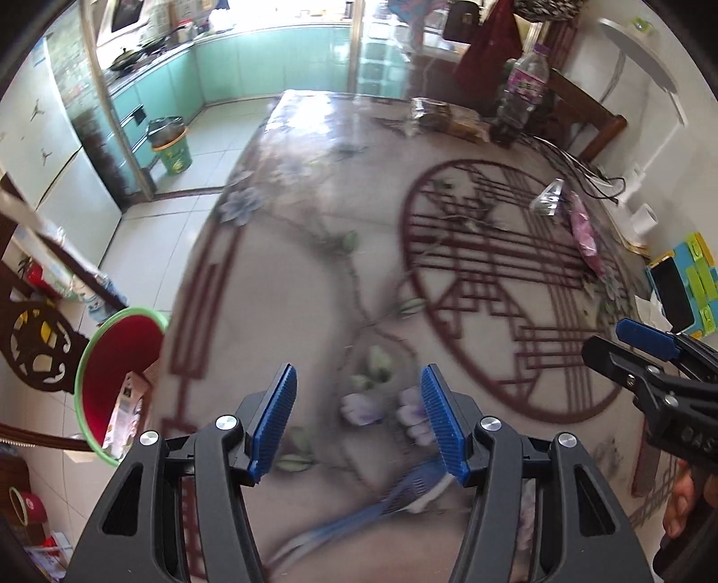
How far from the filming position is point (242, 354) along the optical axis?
0.747ft

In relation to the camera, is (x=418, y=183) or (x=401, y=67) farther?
(x=401, y=67)

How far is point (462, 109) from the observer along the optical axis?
1.432 feet

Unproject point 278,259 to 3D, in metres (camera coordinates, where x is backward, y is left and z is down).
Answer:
(-0.274, 0.084, -0.043)

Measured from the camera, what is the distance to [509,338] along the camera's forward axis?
0.844 feet

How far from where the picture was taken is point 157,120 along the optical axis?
109.2 centimetres

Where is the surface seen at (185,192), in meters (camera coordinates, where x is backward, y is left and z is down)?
(-1.316, 1.045, -0.658)

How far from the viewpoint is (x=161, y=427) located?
0.613 ft

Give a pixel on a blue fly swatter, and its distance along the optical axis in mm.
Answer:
(404,489), 189 mm

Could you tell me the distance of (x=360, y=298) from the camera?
0.860ft

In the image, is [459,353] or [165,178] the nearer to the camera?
[459,353]

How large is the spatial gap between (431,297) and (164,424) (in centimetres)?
28.9

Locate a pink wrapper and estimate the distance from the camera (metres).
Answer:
(586,233), 0.305 metres

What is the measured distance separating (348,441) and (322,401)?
40 millimetres

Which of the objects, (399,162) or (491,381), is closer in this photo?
(491,381)

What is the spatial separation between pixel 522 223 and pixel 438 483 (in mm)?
349

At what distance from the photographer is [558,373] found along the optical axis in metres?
0.243

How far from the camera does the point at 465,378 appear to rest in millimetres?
236

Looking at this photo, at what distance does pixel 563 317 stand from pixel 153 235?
5.519 ft
